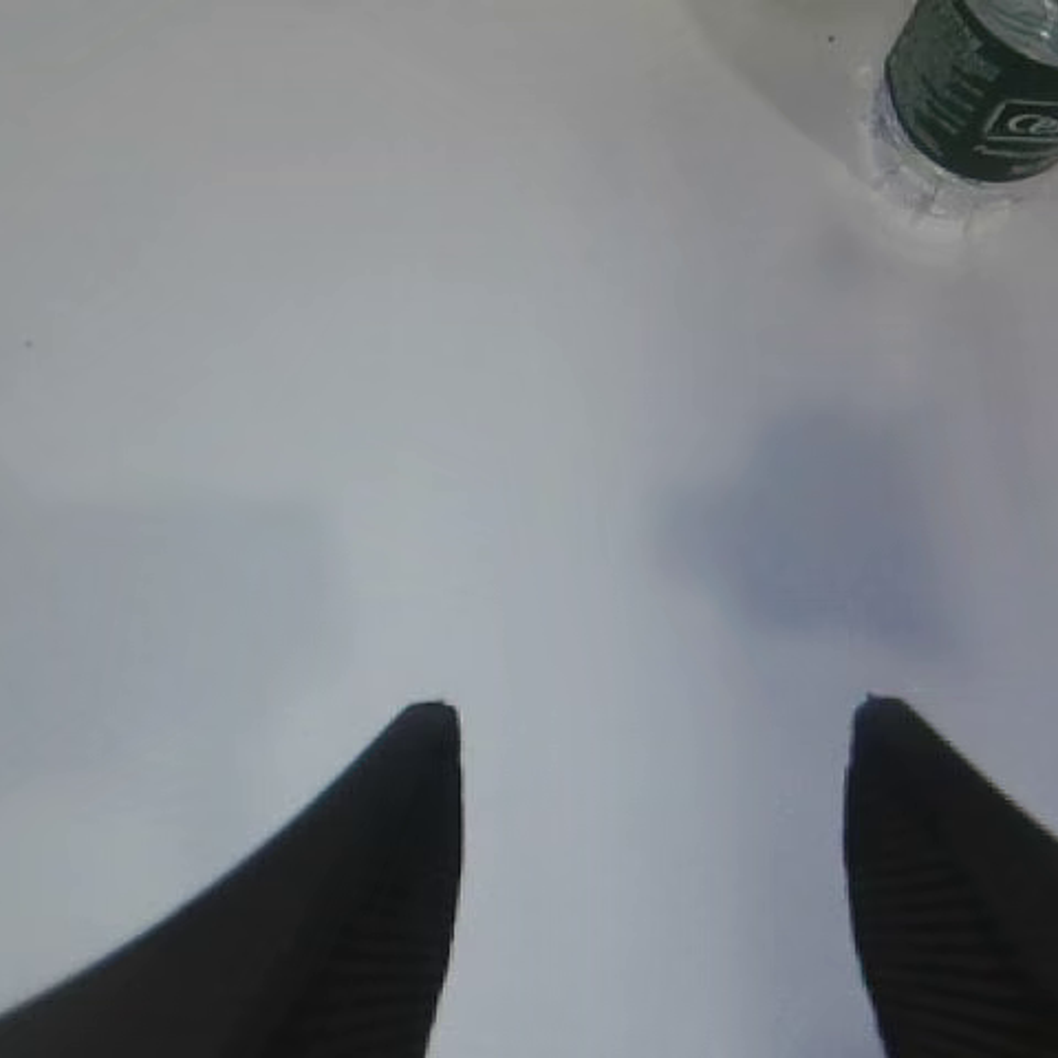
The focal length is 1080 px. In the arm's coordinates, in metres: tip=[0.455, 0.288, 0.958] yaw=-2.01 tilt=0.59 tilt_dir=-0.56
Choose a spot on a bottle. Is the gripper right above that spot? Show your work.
Bottle: at (995, 87)
Where the gripper would land: (593, 752)
Offset right in the image ≈ 0.095 m
Offset up in the image ≈ 0.164 m
Image right, in the arm's axes = (cos(yaw), sin(yaw)) = (cos(-2.01), sin(-2.01)) = (-0.425, -0.905)
Image up, in the arm's axes = (-sin(yaw), cos(yaw)) = (0.905, -0.425)
Move = offset right × image right + offset up × image up = 0.095 × (-0.425, -0.905) + 0.164 × (0.905, -0.425) = (0.108, -0.156) m
Target = tip + move = (0.455, 0.288) + (0.108, -0.156) = (0.563, 0.132) m
Length of the move = √(0.108² + (-0.156)²) = 0.190 m
Lined up (within 0.02 m)? 0.190 ≥ 0.02, so no
